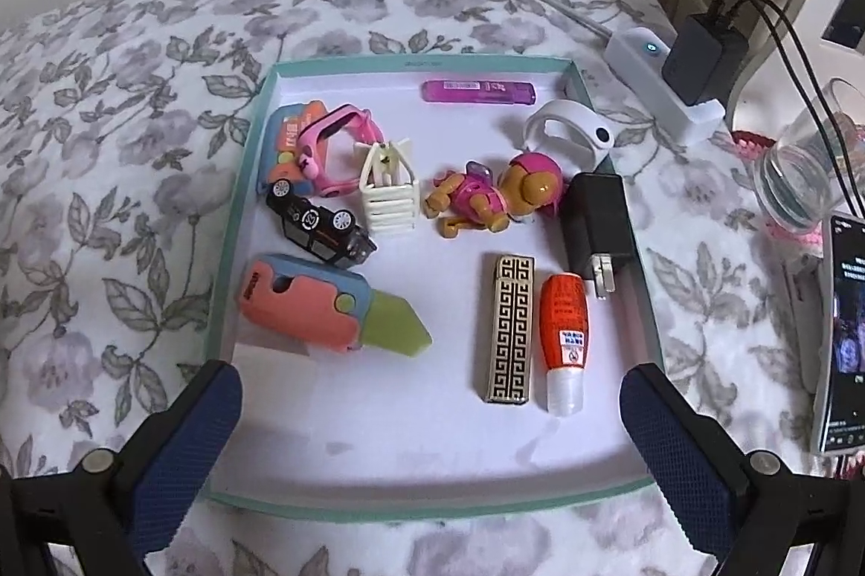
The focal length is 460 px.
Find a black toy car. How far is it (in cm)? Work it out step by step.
Position in the image: (320, 227)
Endpoints: (303, 249), (327, 208)
Apparent span = sqrt((327 - 303)^2 + (249 - 208)^2) = 48 px
Actual span: about 2.6 cm
Distance from the camera = focal length * actual span / apparent span = 460 * 2.6 / 48 = 24.9 cm
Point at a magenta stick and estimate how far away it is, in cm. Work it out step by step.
Position in the image: (479, 91)
Endpoints: (421, 90), (536, 93)
Apparent span = sqrt((536 - 421)^2 + (93 - 90)^2) = 115 px
Actual span: about 8.6 cm
Distance from the camera = focal length * actual span / apparent span = 460 * 8.6 / 115 = 34.4 cm
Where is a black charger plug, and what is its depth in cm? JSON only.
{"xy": [598, 224], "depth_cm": 23.4}
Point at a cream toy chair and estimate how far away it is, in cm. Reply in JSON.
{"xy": [390, 190], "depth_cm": 23.2}
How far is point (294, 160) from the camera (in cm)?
27.4
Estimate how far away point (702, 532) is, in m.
0.06
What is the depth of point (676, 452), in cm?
7.5
